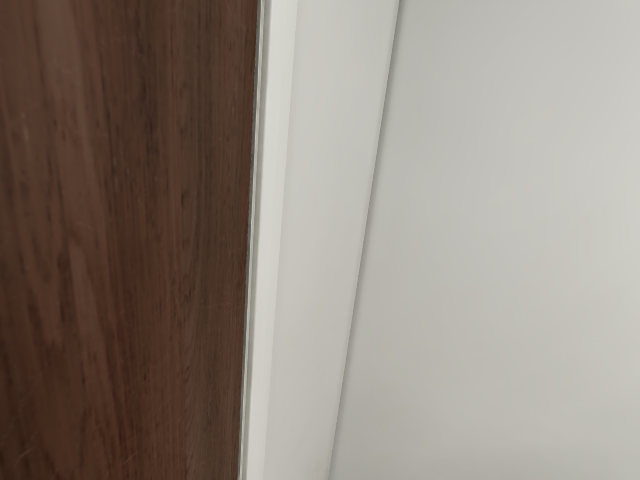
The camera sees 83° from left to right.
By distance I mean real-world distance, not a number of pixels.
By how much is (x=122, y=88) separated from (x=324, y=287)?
1.937ft

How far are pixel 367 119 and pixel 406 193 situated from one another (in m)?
0.23

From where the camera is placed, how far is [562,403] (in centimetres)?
90.8

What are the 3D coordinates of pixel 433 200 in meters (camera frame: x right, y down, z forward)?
(0.289, -0.101, 0.915)

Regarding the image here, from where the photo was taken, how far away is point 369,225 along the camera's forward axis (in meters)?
1.00

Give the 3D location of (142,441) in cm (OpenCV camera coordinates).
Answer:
(-18.4, 20.9, 37.2)

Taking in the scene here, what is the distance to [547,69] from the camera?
755mm

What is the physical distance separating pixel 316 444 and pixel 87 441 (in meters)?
0.86

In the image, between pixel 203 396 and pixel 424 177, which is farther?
pixel 424 177

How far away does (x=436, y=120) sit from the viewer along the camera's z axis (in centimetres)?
86.6

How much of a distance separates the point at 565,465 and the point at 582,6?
108.7cm

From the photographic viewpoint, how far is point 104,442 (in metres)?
0.33

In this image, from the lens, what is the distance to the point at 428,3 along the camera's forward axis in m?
0.81

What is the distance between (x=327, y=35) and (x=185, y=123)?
32.5 cm

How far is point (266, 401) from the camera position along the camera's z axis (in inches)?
23.75

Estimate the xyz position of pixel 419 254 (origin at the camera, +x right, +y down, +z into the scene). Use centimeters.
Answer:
(26.7, 3.9, 96.4)

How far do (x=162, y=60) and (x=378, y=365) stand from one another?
3.327 ft

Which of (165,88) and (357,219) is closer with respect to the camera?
(165,88)

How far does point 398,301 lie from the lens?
1.02 metres

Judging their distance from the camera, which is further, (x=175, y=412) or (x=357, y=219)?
(x=357, y=219)

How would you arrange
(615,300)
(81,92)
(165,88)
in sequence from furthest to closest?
(615,300), (165,88), (81,92)

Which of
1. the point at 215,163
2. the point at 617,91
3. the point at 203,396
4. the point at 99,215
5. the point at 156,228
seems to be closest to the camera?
the point at 99,215

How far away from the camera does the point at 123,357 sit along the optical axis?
0.33m
